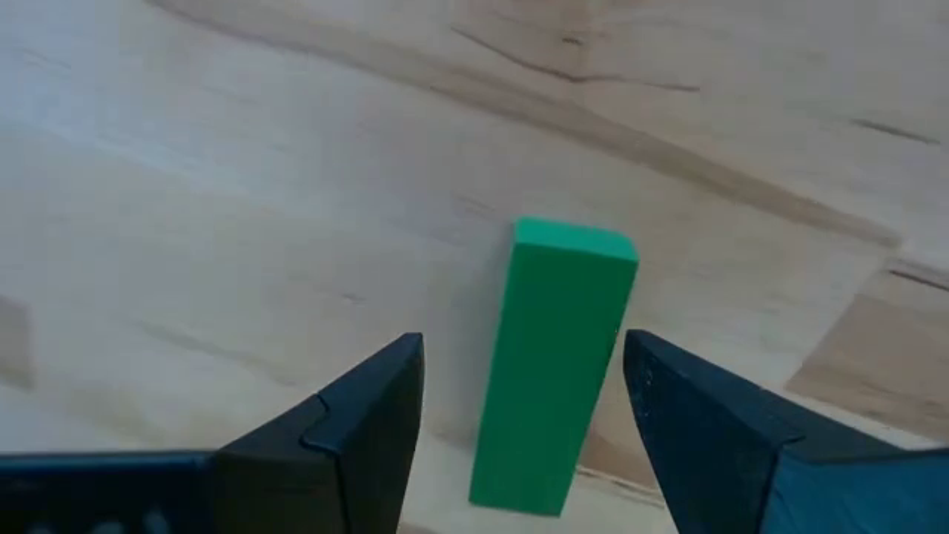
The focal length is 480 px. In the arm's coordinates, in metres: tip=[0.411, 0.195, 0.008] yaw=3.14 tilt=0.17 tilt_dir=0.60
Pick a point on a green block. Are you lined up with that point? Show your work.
Green block: at (574, 261)
Where the gripper would land: (528, 349)
Error right in the image ≈ 0.008 m
Error up in the image ≈ 0.024 m
Image right, in the arm's axes = (cos(yaw), sin(yaw)) = (cos(3.14), sin(3.14)) = (-1.000, 0.002)
Image up, in the arm's axes = (-sin(yaw), cos(yaw)) = (-0.002, -1.000)
Move = error right × image right + error up × image up = 0.008 × (-1.000, 0.002) + 0.024 × (-0.002, -1.000) = (-0.008, -0.024) m
Goal = tip + move = (0.411, 0.195) + (-0.008, -0.024) = (0.403, 0.171) m
Length of the move = √((-0.008)² + (-0.024)²) = 0.025 m
Lined up (within 0.02 m)? 0.025 ≥ 0.02, so no
